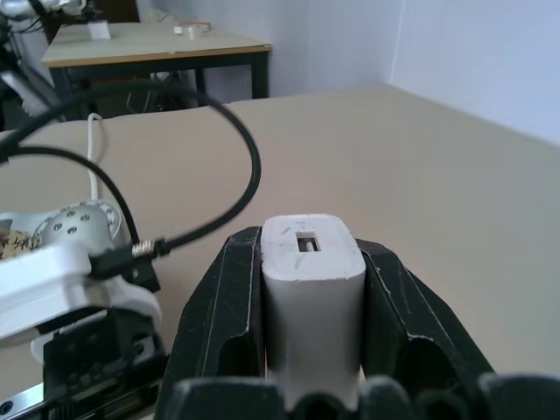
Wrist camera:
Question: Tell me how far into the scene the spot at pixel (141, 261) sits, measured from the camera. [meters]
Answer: 0.166 meters.

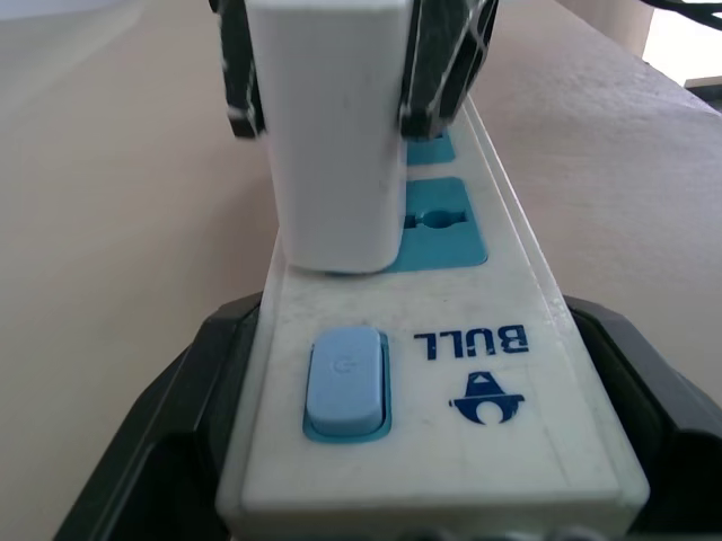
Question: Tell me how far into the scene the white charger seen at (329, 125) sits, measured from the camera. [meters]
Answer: 0.068 meters.

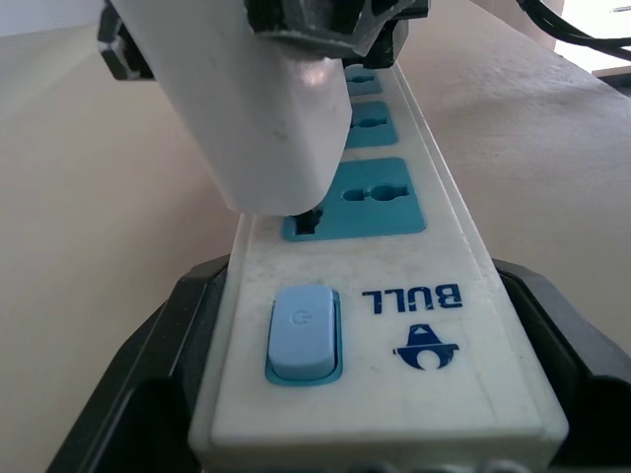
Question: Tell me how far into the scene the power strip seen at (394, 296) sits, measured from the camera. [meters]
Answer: 0.072 meters.

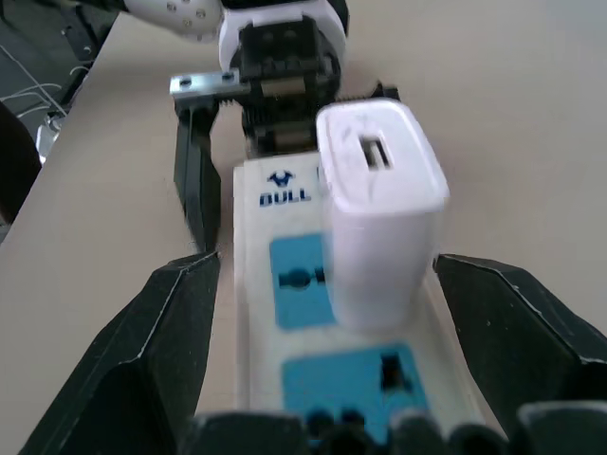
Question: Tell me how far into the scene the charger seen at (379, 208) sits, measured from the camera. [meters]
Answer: 0.080 meters.

